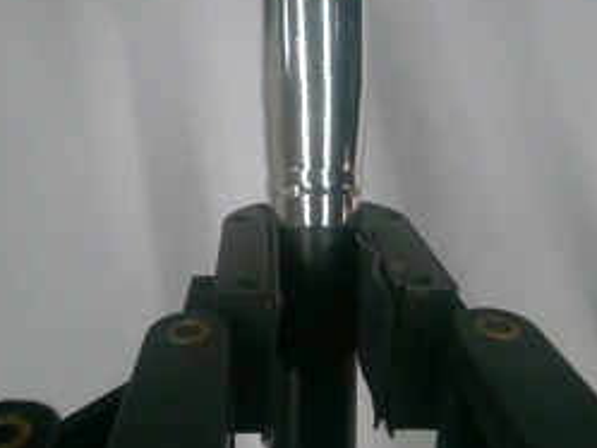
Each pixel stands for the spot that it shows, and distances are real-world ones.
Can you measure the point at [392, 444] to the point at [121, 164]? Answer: Straight line: 0.149 m.
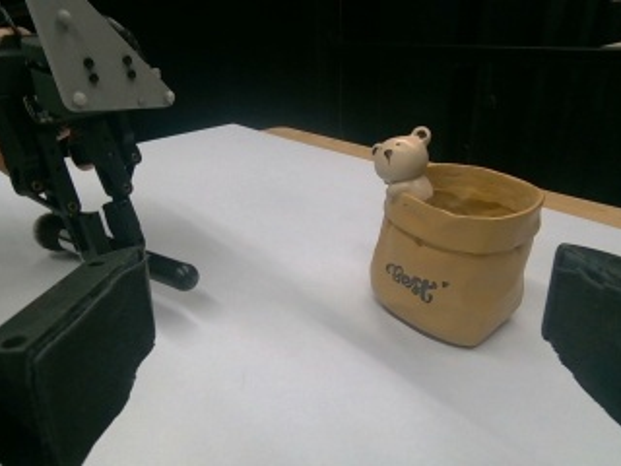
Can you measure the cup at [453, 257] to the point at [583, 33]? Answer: Straight line: 1.682 m.
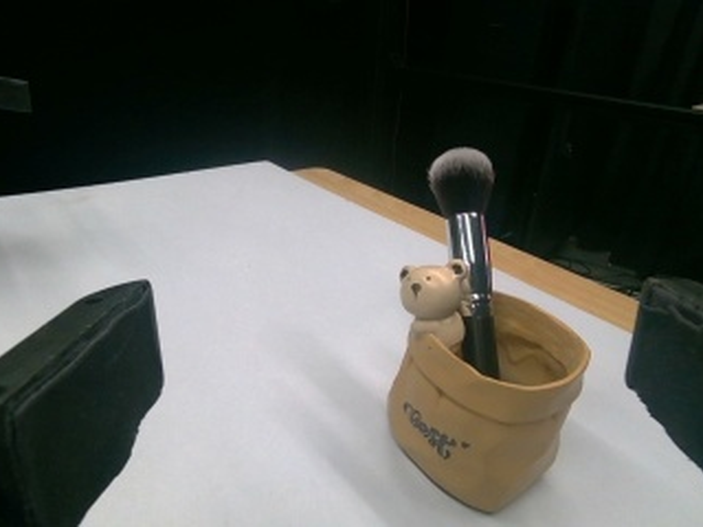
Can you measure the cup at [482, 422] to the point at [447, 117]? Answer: Straight line: 1.532 m.
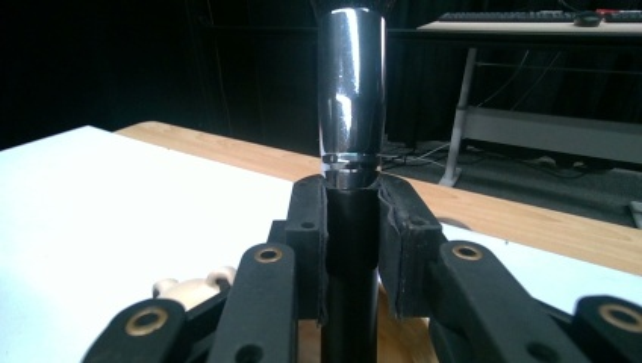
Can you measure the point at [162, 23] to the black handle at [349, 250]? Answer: Straight line: 1.391 m.
